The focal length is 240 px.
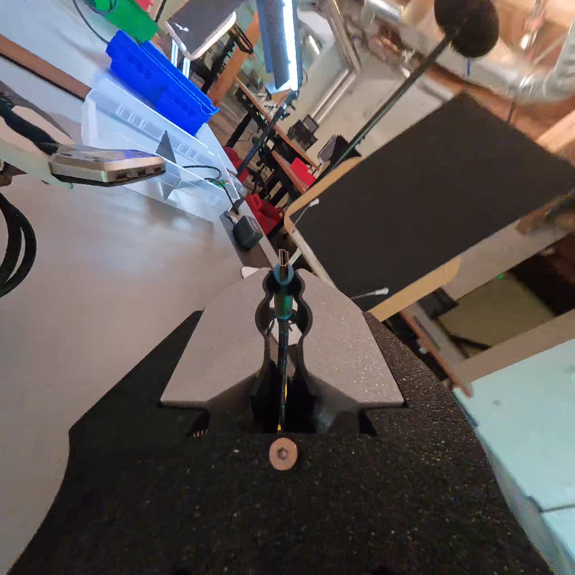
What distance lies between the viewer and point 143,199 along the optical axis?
50.6 centimetres

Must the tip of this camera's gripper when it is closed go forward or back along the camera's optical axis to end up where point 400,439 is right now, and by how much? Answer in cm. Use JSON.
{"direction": "back", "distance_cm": 8.8}

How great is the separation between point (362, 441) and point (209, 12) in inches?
55.07

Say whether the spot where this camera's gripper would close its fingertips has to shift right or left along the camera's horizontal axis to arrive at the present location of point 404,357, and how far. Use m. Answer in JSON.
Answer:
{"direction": "right", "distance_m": 0.039}

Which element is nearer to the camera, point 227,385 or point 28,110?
point 227,385

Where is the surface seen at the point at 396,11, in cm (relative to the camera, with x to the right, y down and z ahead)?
(139.6, -355.3, 310.3)

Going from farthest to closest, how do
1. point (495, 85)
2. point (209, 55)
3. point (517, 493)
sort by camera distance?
point (209, 55) → point (517, 493) → point (495, 85)

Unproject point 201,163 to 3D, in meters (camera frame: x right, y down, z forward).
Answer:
(-0.248, -0.360, 0.698)

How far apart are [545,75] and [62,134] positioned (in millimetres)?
3593

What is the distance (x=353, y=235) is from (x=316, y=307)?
1.453 feet

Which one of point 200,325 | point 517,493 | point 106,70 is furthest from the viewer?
point 517,493

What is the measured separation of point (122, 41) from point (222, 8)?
1.527 feet

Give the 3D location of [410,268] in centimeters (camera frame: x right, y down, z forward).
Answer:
(23.1, -3.5, 45.4)

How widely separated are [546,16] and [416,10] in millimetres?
1443

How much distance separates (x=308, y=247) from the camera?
1.763 ft

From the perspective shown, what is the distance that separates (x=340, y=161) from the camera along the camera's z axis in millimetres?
1570

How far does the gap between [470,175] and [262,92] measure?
3.357 meters

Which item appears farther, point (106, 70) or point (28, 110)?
point (106, 70)

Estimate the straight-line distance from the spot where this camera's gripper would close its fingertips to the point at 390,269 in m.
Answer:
0.380

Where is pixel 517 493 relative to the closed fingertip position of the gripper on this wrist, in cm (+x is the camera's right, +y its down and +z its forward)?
(295.0, 264.9, 295.4)

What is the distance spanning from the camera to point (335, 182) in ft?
1.802

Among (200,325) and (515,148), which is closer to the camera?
(200,325)

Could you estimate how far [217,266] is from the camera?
54.2 cm

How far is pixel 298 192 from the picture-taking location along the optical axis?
2.248 meters

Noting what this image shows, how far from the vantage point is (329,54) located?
488.4 centimetres

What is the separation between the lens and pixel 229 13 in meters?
0.865

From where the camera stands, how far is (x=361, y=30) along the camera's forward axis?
435.5 cm
